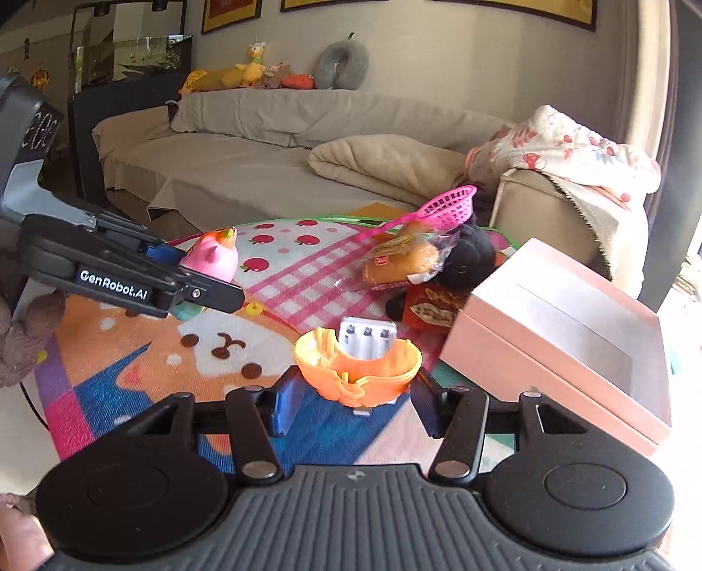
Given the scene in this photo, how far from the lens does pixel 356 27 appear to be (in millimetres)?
1177

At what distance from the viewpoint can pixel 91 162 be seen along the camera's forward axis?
1.510 meters

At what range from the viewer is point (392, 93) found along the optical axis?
124.4 centimetres

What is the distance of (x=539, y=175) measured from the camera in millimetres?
448

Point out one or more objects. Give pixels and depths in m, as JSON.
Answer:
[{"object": "black plush", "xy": [472, 253], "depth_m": 0.329}, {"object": "orange toy bowl", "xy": [358, 367], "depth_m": 0.124}, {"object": "white battery holder", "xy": [369, 338], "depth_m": 0.128}, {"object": "sofa", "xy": [263, 158], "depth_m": 1.080}, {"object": "red snack packet", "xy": [435, 310], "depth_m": 0.303}]

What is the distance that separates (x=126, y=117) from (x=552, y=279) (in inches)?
94.37

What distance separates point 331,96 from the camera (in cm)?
121.8

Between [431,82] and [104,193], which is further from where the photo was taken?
[104,193]

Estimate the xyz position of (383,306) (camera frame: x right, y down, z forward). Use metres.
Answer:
(0.028, 0.011, 0.331)

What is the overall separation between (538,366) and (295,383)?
170 mm

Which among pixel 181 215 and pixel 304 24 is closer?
pixel 181 215

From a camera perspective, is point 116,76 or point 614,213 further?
point 116,76

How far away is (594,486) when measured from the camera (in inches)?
1.65

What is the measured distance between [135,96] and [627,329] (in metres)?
2.668

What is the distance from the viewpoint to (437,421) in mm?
95

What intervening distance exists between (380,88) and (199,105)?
120.9 cm

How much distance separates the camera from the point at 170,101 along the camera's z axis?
173.0cm

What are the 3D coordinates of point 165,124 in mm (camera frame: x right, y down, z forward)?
(-1290, -1160, 1727)
